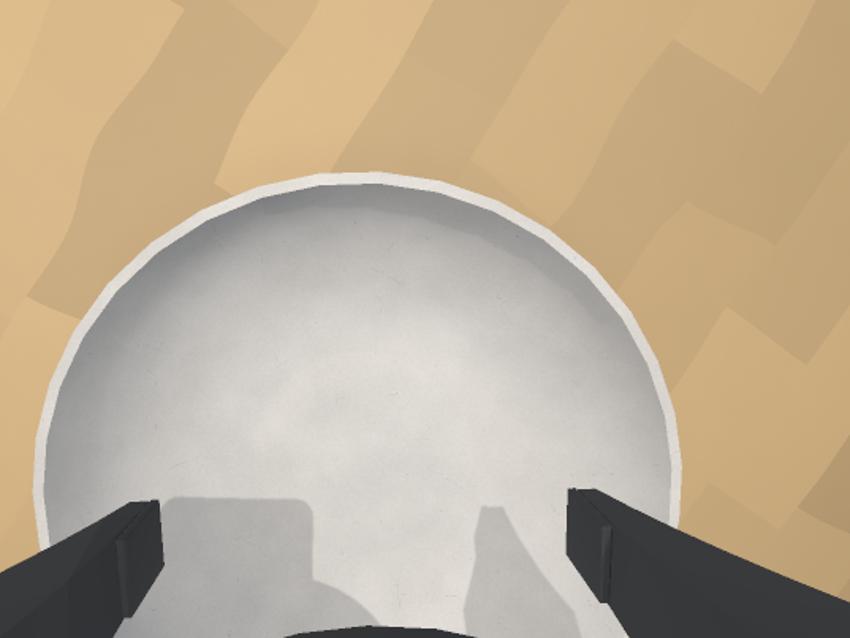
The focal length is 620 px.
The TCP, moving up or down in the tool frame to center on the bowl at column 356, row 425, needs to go 7 mm up.
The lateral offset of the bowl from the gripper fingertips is 2 mm left.
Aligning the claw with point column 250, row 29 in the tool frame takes 36 mm left and 140 mm up.
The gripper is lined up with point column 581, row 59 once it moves 73 mm right and 131 mm up.
